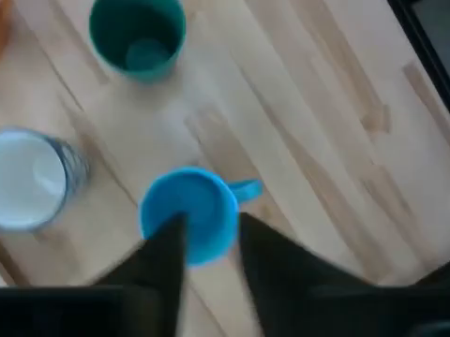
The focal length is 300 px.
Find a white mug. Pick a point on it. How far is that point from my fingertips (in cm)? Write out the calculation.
Where the fingertips would meet: pixel (213, 224), depth: about 11.0 cm
White mug: pixel (25, 168), depth: about 25.3 cm
Forward = object depth - fingertip depth = 25.3 - 11.0 = 14.3 cm
Right of the fingertips: about -14.4 cm
Down from the fingertips: about -2.1 cm
Distance = sqrt(forward^2 + right^2 + down^2) = sqrt(14.3^2 + (-14.4)^2 + (-2.1)^2) = 20.4 cm
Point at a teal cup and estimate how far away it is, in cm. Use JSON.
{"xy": [136, 26], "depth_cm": 30.9}
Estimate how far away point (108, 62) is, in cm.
24.6
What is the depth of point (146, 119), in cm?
34.9
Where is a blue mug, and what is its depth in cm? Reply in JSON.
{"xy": [189, 191], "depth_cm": 35.2}
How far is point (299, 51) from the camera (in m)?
0.35
